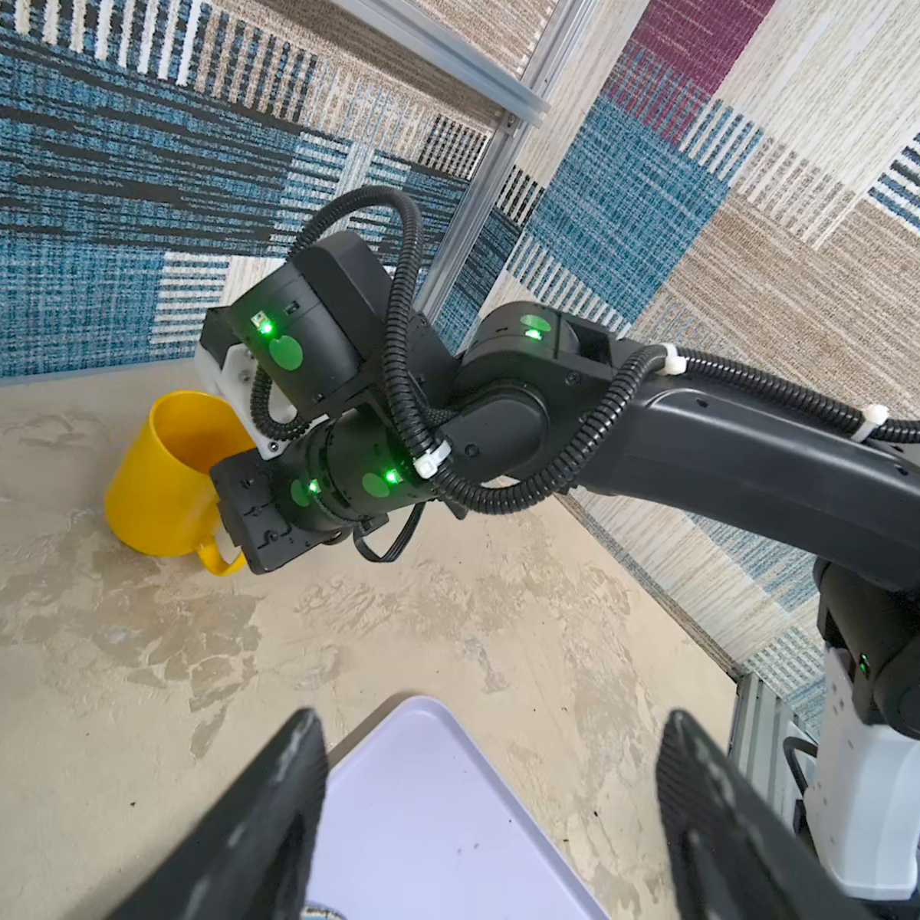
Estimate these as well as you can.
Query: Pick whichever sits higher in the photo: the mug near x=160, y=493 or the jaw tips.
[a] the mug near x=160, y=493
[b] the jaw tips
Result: [a]
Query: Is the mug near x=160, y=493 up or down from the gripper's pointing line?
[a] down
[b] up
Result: [a]
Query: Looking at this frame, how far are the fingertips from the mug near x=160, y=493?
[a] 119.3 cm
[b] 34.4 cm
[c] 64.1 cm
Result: [b]
